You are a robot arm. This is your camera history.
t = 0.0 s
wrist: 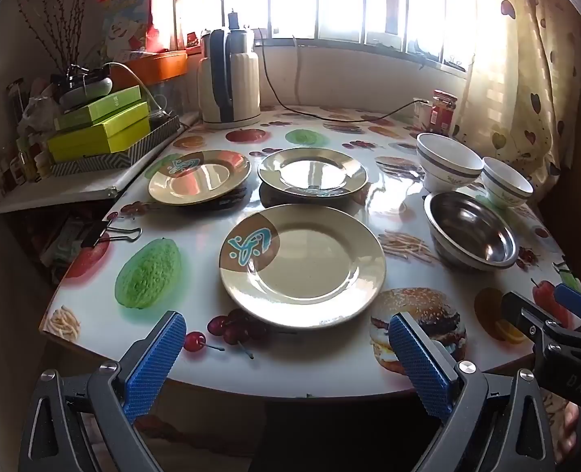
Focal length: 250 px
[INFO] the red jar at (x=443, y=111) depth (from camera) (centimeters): 47.3
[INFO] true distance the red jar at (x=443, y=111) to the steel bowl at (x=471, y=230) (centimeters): 40.3
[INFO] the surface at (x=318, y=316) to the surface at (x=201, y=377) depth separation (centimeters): 3.1
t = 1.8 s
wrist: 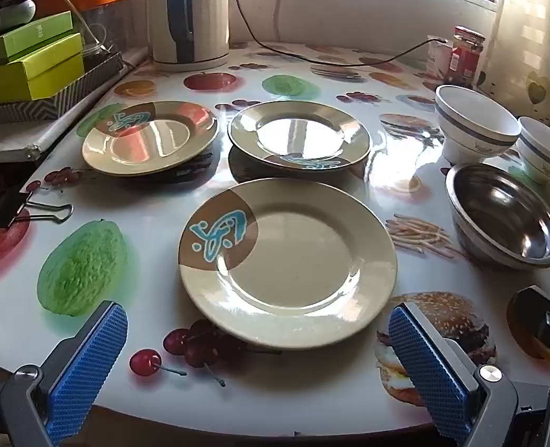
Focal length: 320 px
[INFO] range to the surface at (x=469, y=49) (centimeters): 46.1
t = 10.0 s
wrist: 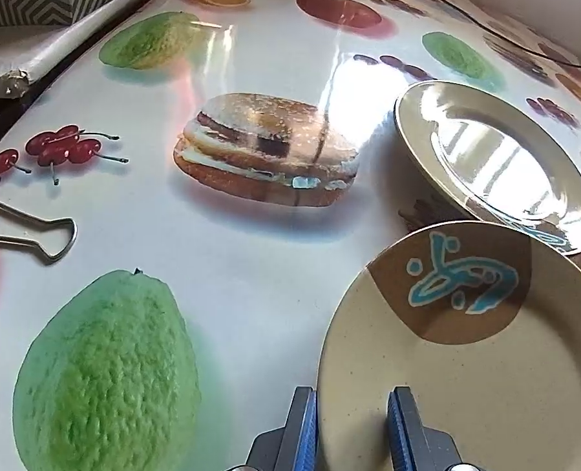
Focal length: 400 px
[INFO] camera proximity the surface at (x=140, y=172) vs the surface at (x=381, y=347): surface at (x=381, y=347)
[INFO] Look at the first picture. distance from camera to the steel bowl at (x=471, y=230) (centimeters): 25.1
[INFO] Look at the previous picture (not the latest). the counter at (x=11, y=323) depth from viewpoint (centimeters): 16.2
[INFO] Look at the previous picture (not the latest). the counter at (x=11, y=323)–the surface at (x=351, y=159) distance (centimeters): 31.2
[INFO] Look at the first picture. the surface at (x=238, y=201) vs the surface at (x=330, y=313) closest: surface at (x=330, y=313)
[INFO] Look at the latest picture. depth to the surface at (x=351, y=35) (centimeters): 30.1
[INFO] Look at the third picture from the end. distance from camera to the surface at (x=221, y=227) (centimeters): 26.4
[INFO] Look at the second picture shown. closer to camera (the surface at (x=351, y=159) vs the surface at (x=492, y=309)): surface at (x=492, y=309)
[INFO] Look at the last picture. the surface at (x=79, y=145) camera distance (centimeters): 18.6
